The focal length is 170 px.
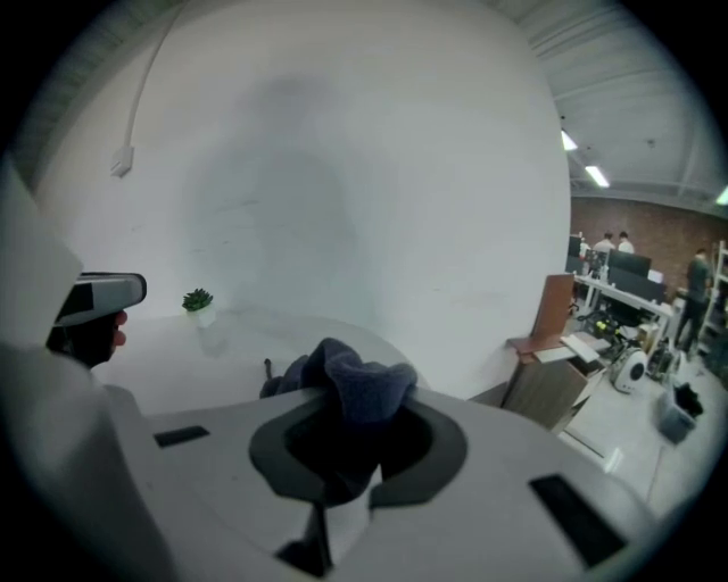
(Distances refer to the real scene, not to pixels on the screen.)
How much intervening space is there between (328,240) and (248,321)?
27.6 centimetres

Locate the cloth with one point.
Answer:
(354, 383)

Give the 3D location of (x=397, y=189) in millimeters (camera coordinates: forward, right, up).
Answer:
(398, 78, 268)

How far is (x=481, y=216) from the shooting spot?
0.46 meters

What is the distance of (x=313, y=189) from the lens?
0.36 meters

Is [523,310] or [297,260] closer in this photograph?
[297,260]

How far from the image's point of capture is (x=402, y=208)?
41.6 cm

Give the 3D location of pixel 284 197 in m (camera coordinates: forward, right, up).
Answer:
(0.356, -0.196, 0.230)

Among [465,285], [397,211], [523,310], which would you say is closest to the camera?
[397,211]

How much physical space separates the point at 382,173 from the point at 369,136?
0.339ft

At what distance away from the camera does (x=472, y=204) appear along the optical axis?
44.4 centimetres

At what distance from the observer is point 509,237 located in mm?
505

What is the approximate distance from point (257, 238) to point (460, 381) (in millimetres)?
940

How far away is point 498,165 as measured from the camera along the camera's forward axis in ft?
1.36

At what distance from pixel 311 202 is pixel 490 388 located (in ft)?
3.98

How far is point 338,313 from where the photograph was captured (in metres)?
0.47

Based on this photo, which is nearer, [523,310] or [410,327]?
[410,327]

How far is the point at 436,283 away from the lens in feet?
1.65
